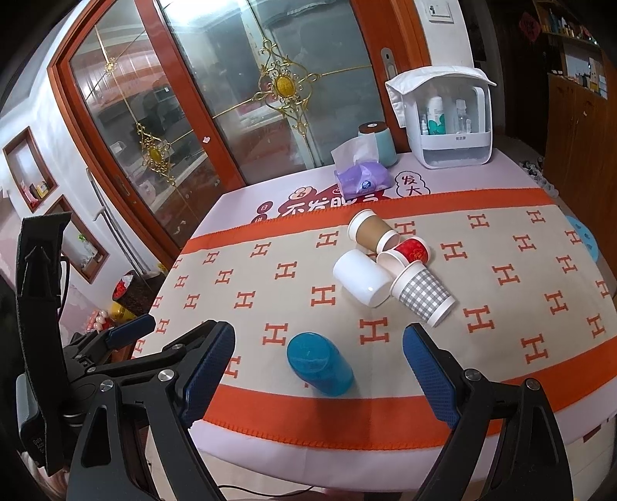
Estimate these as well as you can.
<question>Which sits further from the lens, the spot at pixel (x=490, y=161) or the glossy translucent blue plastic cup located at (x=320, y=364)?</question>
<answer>spot at pixel (x=490, y=161)</answer>
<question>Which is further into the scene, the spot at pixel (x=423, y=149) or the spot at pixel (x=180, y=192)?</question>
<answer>spot at pixel (x=180, y=192)</answer>
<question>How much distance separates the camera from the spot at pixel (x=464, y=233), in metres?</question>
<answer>0.434</answer>
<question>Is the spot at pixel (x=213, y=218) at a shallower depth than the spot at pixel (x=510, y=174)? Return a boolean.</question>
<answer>false</answer>
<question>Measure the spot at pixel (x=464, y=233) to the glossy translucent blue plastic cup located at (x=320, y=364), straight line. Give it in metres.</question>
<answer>0.400</answer>
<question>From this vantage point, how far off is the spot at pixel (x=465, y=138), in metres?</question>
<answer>0.514</answer>
